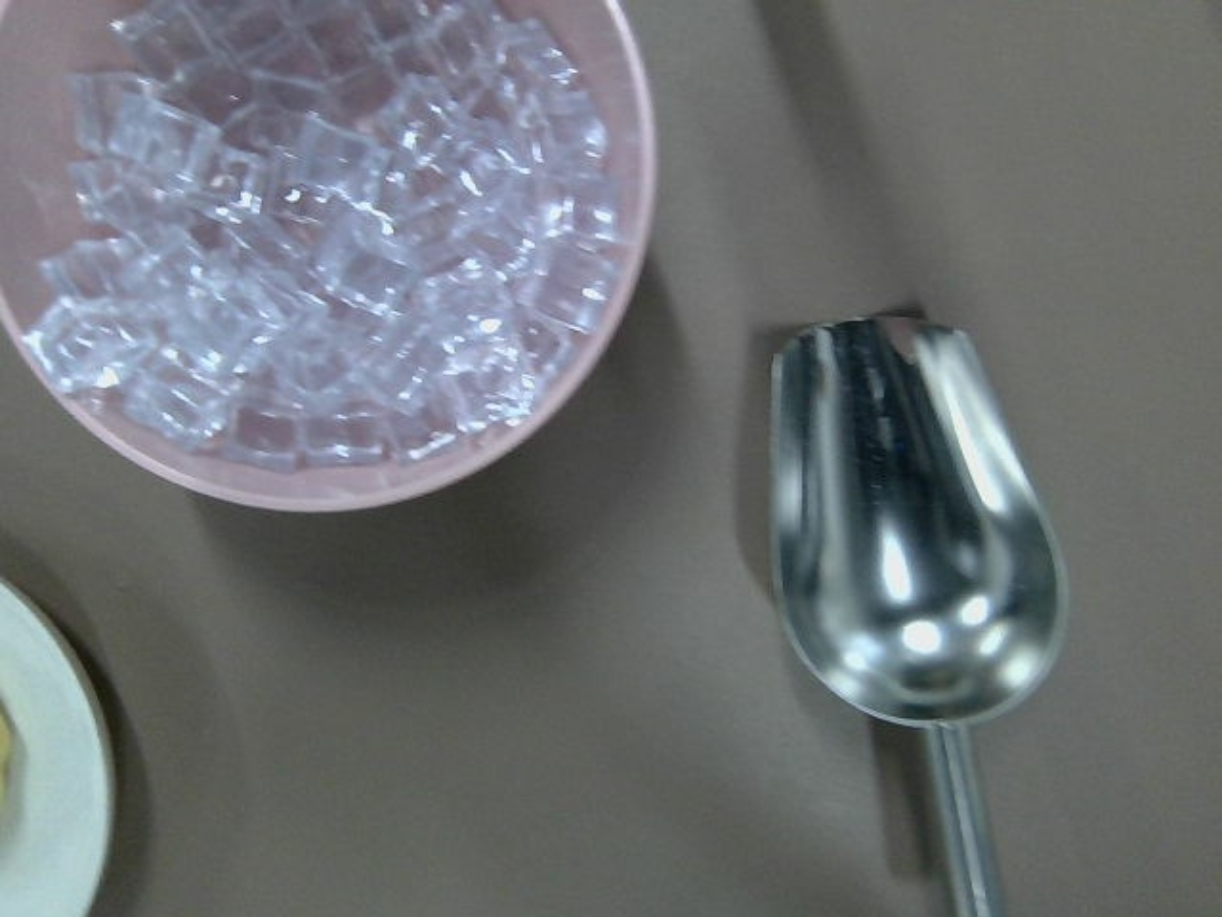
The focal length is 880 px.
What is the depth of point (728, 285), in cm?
34.7
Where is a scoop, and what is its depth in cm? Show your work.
Location: (919, 574)
Endpoints: (804, 661), (1058, 560)
Apparent size = sqrt((1058 - 804)^2 + (661 - 560)^2) = 273 px
Physical size: about 9.7 cm
Distance from the camera = focal length * physical size / apparent size = 880 * 9.7 / 273 = 31.3 cm
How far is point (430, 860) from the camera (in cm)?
35.5
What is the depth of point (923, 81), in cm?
34.5
